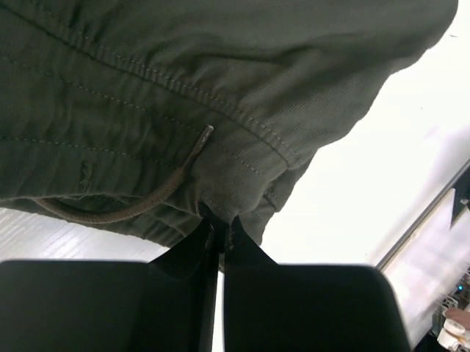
the thin drawstring seen at column 147, row 205 offset from gripper (L/R) = 3.4 cm left
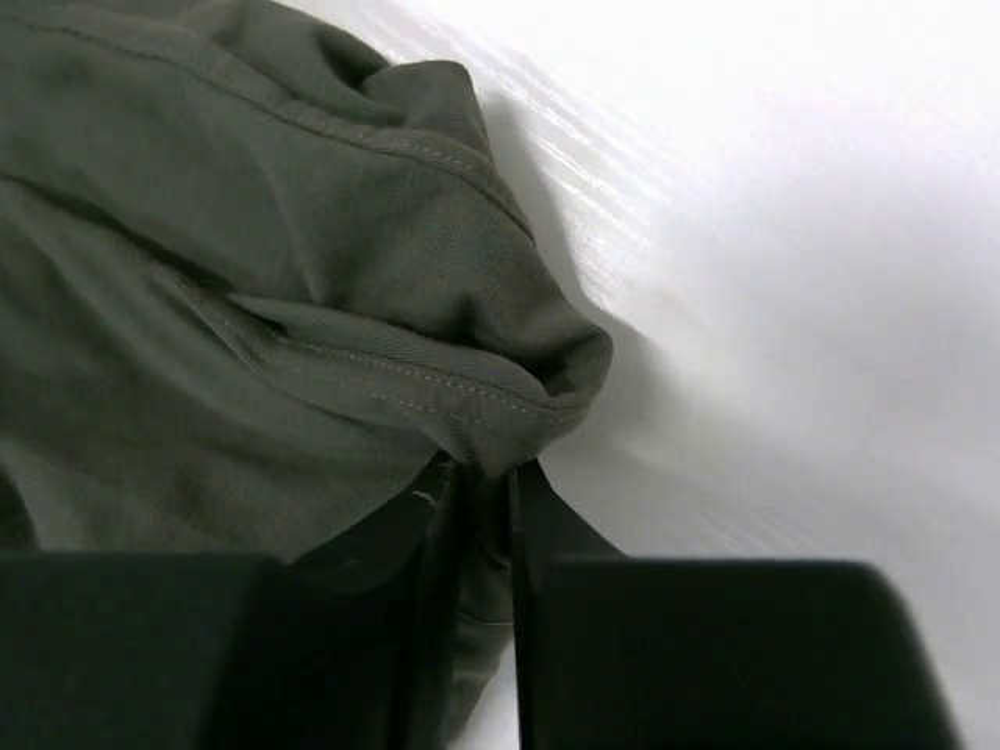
the shorts seen at column 500, row 414 offset from gripper (L/R) = 0.3 cm right
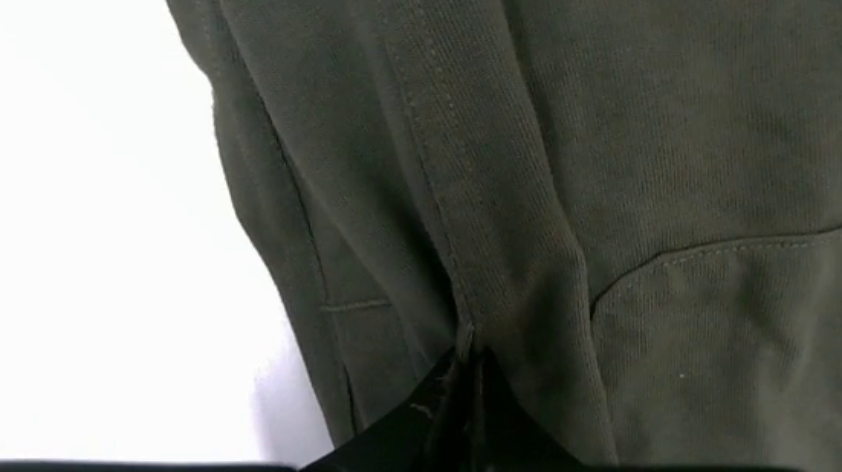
the shorts seen at column 495, row 199 offset from gripper (L/R) = 0.6 cm right
